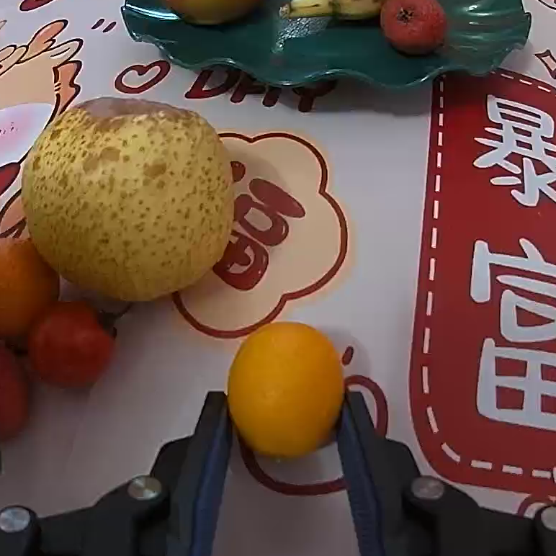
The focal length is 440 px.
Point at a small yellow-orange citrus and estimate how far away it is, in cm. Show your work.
Position in the image: (285, 387)
Edges: (271, 457), (298, 323)
Span in the image = √((298 − 271)² + (457 − 323)²) = 137 px
Real span ≈ 3.6 cm
Distance = focal length × real span ÷ span in the image = 440 × 3.6 ÷ 137 = 11.6 cm
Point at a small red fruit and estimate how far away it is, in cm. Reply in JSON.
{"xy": [414, 19], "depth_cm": 17.6}
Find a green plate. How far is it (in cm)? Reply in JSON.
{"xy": [484, 32], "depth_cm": 18.7}
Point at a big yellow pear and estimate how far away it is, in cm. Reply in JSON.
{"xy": [131, 196], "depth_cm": 10.3}
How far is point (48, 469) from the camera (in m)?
0.122
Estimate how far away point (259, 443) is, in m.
0.109
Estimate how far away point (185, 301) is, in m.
0.146
